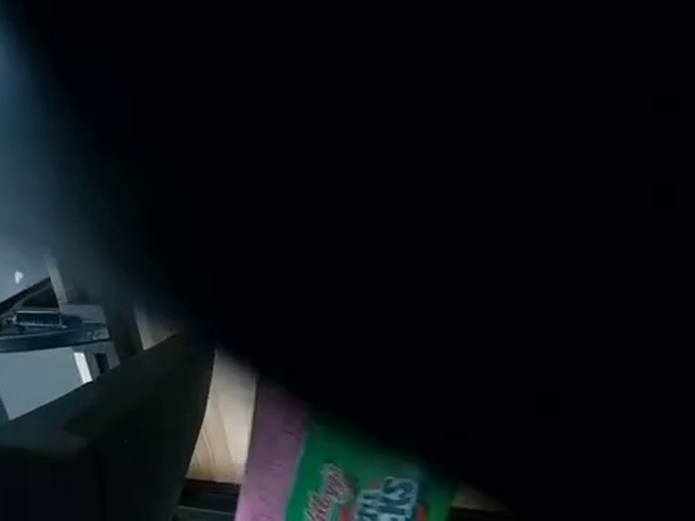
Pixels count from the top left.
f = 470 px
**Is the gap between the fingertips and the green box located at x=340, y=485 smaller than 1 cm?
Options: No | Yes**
No

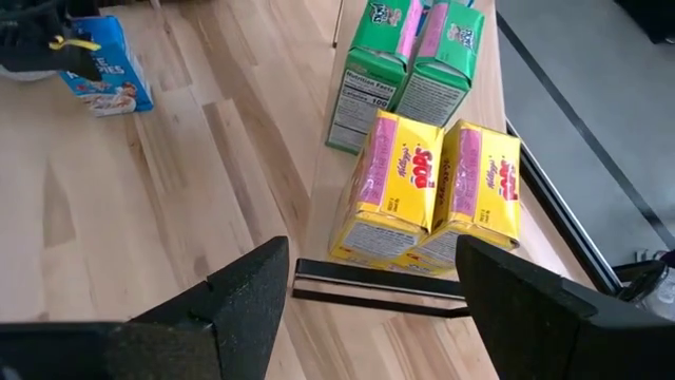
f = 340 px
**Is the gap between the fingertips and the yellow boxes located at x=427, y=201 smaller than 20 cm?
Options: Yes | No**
Yes

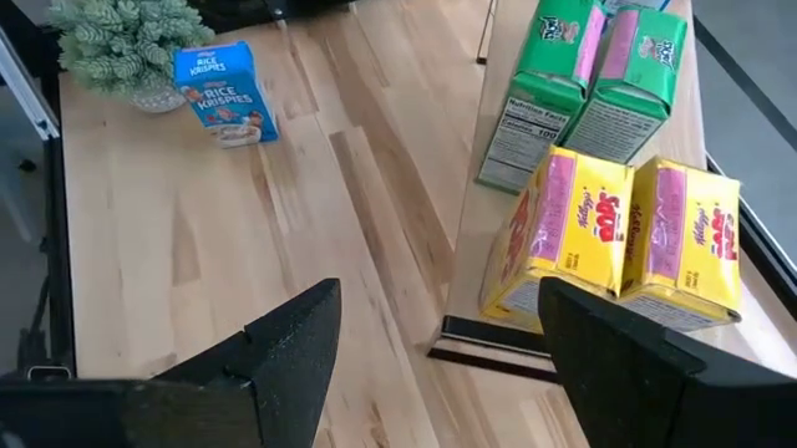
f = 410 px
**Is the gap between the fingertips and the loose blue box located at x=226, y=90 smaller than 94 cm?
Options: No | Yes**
Yes

